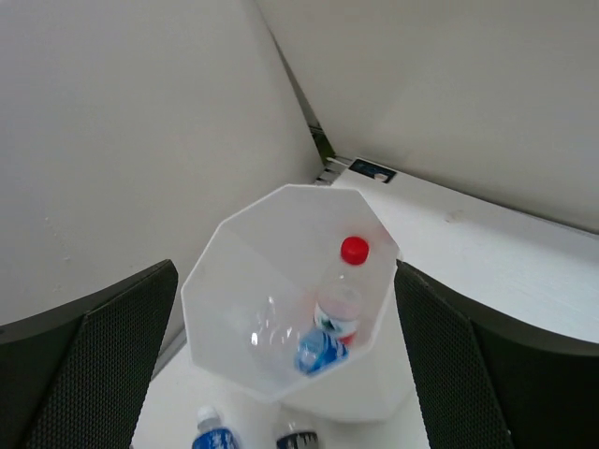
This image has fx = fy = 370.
The white bin at (273,250): left or right of the hand?

The answer is left.

Looking down the gripper's axis, how far ahead of the tips is the white bin at (273,250)?

The white bin at (273,250): 0.182 metres.

